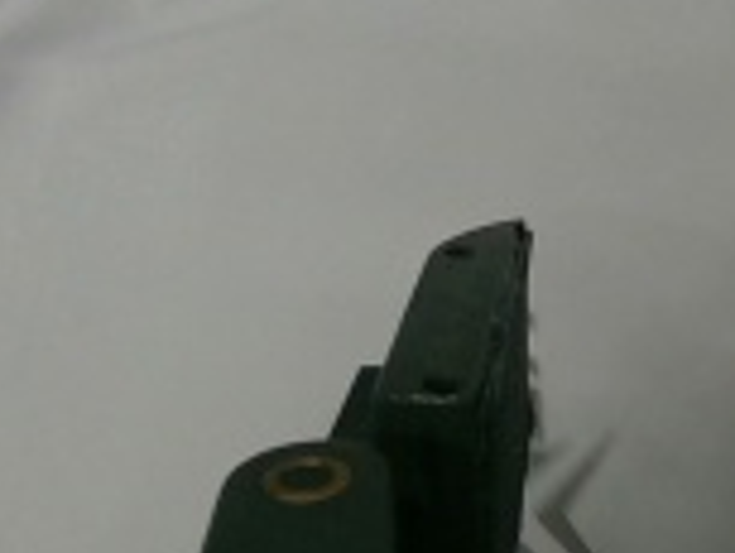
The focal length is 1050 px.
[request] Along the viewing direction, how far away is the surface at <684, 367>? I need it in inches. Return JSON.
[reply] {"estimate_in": 4.9}
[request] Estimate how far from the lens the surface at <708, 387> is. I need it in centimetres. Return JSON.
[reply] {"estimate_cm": 12.2}
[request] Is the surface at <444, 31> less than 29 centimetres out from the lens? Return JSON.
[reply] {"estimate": true}
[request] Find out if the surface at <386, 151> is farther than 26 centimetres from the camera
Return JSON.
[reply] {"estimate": false}
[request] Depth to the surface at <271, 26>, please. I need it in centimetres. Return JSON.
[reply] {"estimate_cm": 15.8}
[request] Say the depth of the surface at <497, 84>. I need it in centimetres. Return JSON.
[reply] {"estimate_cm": 14.6}
